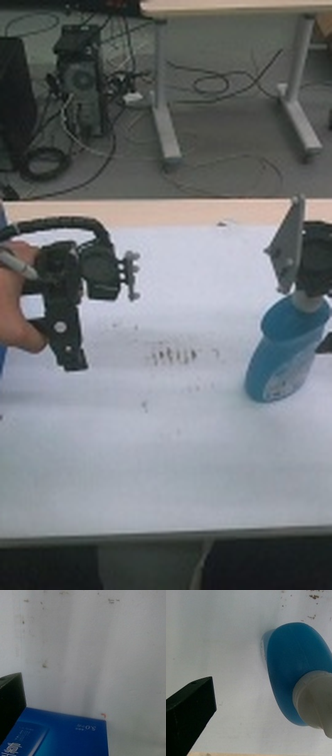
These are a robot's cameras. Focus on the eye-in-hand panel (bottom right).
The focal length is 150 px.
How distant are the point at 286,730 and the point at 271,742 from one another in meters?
0.040

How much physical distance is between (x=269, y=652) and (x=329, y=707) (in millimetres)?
60

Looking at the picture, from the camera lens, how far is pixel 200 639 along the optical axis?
0.262 m

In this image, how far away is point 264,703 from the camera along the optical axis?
0.282 meters

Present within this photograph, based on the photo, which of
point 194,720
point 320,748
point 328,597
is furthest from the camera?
point 320,748

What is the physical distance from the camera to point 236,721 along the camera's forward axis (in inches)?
11.46

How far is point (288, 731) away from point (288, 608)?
0.232 metres

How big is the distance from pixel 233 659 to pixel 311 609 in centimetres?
15.9

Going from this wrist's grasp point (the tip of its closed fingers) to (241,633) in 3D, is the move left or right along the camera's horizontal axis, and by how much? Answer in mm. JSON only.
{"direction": "left", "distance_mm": 39}

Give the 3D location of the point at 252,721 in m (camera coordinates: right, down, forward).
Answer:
(0.008, 0.093, 0.290)

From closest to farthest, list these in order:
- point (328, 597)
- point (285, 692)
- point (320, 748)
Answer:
point (285, 692)
point (328, 597)
point (320, 748)

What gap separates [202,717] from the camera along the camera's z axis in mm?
85

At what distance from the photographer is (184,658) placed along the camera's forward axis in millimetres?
270

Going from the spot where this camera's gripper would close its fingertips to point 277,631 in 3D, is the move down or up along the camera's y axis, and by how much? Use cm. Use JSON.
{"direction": "up", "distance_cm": 3.8}

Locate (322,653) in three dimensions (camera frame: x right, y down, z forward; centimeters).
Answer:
(5.0, -1.4, 9.7)

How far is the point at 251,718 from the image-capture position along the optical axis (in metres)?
0.289

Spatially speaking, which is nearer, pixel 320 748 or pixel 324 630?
pixel 324 630

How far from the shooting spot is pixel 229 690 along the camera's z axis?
0.279 meters

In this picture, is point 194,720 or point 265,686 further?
point 265,686

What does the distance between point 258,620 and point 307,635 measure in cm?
16.2

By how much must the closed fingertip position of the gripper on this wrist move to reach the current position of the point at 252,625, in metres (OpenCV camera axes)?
(-0.021, -0.086, 0.144)

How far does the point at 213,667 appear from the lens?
0.889 ft

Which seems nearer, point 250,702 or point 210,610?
point 210,610

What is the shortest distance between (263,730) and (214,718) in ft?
0.312

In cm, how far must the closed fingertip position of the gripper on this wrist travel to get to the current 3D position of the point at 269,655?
2.3

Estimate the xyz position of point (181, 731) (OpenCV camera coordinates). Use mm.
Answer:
(-28, 25, 69)

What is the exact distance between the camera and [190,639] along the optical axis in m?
0.263
